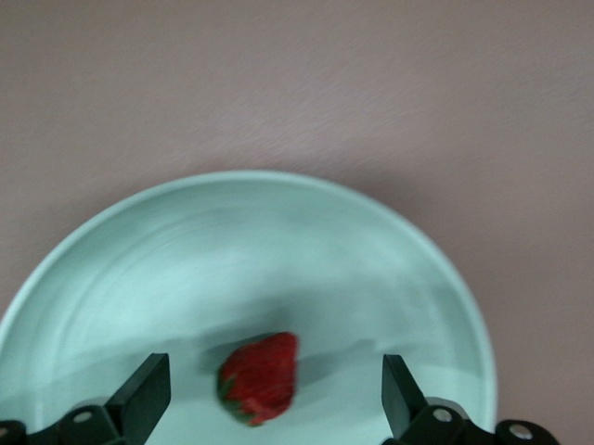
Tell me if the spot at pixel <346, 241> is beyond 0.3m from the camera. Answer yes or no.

no

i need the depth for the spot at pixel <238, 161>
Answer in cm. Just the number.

15.1

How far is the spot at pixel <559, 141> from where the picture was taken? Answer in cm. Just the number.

16.3

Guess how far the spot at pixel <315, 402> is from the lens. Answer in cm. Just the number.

15.9

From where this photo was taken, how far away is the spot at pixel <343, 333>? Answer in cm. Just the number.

15.8

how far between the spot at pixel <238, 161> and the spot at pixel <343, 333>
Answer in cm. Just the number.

8.7

